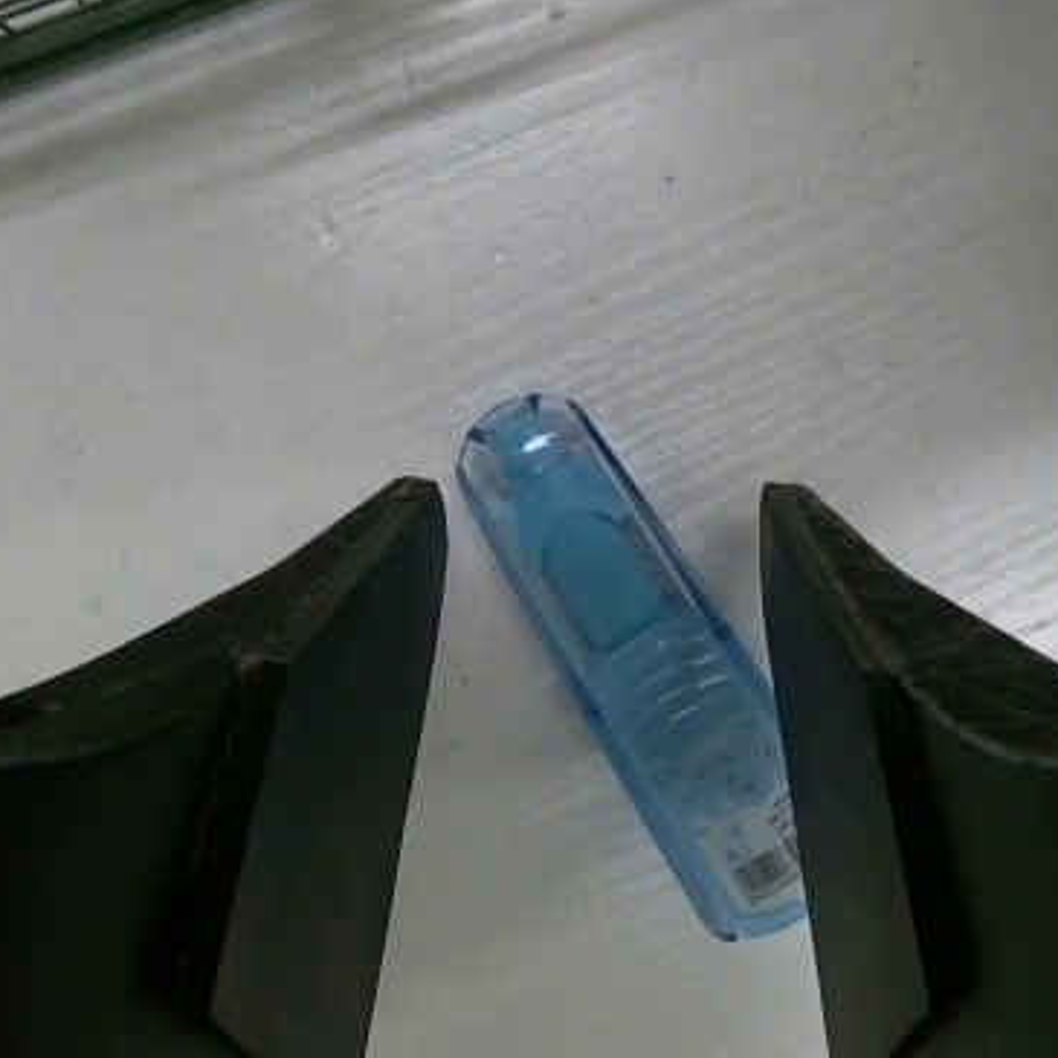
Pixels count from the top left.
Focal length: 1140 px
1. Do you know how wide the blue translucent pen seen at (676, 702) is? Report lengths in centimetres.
2.3 centimetres
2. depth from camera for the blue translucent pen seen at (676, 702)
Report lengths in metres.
0.157 metres
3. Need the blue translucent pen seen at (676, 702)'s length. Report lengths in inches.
3.3 inches
